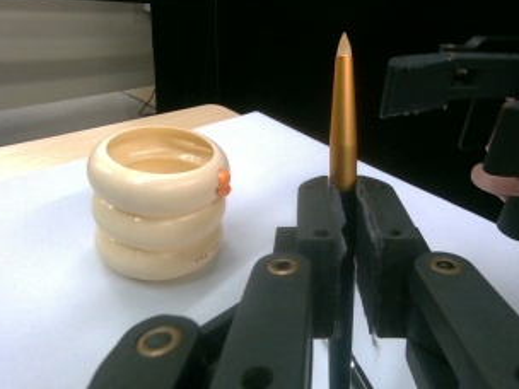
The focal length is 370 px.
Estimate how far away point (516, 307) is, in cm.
35.9
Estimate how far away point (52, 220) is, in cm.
33.1
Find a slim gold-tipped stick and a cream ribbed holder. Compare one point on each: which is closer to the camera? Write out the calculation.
Slim gold-tipped stick: pixel (344, 130), depth: about 8.7 cm
Cream ribbed holder: pixel (163, 209), depth: about 25.7 cm
Depths: 8.7 < 25.7
Closer: slim gold-tipped stick
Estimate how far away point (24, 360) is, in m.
0.23
